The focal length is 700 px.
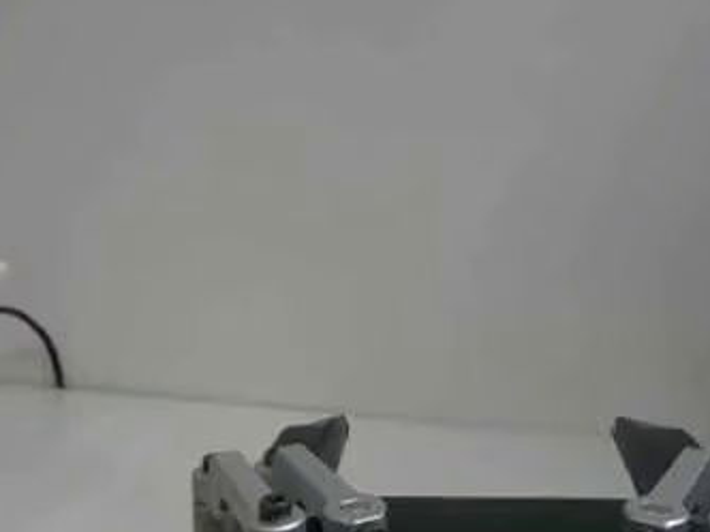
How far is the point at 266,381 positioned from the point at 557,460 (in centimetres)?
27.8

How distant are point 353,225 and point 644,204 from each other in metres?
0.255

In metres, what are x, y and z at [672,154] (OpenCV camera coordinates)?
(0.269, -0.095, 0.563)

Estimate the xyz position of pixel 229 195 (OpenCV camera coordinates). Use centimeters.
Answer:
(-11.0, -6.3, 64.9)

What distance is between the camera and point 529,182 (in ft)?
1.943

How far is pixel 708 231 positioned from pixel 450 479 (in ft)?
0.998

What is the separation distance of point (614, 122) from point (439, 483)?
33.1 centimetres

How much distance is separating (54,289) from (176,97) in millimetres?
219

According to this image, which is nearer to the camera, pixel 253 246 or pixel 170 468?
pixel 170 468

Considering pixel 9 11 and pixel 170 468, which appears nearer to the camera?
pixel 170 468

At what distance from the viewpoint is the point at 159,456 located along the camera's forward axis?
1.923 feet

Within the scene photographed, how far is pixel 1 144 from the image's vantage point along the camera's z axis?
684 millimetres

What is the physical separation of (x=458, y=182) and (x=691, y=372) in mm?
271

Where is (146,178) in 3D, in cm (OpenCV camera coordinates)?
(-18.5, -7.9, 66.2)

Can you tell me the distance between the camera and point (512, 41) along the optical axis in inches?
22.58

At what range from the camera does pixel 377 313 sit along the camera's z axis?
25.28 inches

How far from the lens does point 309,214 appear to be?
2.092 ft

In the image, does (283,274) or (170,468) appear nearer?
(170,468)

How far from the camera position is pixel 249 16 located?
2.023 feet

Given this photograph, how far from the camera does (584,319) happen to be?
0.606m

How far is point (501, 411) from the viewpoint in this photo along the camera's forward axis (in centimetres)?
63.8
